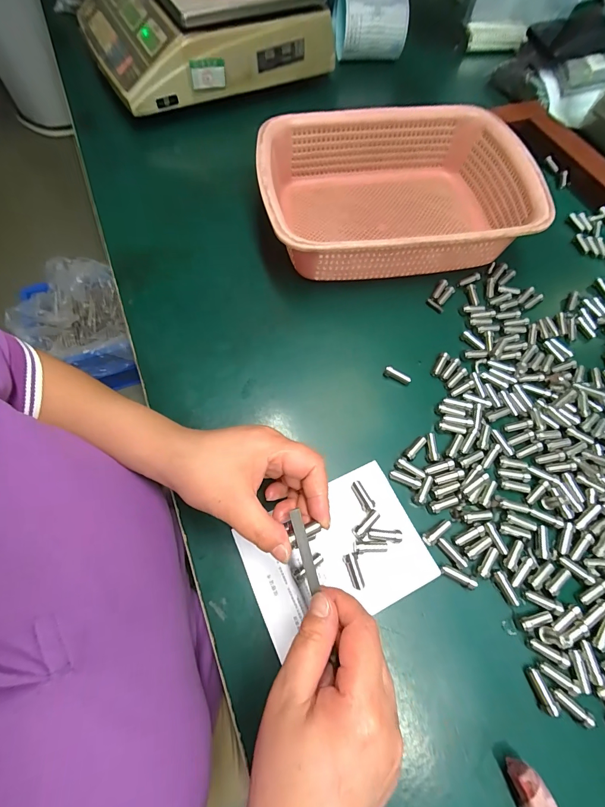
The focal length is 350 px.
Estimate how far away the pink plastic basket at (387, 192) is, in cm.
40.3
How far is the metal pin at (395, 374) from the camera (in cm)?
35.2
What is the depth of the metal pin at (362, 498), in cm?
30.1
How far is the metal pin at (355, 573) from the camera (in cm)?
27.6
